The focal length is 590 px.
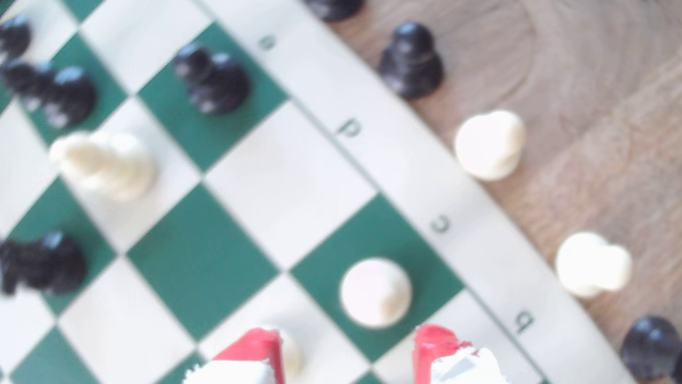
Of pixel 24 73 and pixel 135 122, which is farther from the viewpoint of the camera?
pixel 135 122

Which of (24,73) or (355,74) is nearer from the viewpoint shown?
(24,73)

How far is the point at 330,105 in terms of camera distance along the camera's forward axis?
0.174m

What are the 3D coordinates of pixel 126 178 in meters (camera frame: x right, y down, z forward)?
(-0.063, -0.005, 0.164)

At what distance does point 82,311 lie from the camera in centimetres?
17.4

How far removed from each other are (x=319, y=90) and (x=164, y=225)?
0.205ft

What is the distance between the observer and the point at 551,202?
0.167 metres

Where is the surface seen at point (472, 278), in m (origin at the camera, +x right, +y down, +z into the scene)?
(0.038, 0.025, 0.166)

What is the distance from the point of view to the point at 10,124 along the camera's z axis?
183mm

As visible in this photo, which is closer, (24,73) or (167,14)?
(24,73)

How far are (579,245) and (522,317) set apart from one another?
1.07 inches

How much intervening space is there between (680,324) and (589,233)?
4.7 centimetres

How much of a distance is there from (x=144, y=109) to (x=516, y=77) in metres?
0.117

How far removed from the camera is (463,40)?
0.174 meters

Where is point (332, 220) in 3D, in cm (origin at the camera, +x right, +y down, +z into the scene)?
(-0.2, 0.8, 17.1)

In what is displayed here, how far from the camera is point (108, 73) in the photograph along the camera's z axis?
0.181 meters

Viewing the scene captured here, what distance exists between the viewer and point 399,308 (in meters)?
0.159

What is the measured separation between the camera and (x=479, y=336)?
164 millimetres

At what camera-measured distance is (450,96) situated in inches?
6.79

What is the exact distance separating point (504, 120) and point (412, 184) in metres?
0.033

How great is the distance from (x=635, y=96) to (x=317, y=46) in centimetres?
10.3
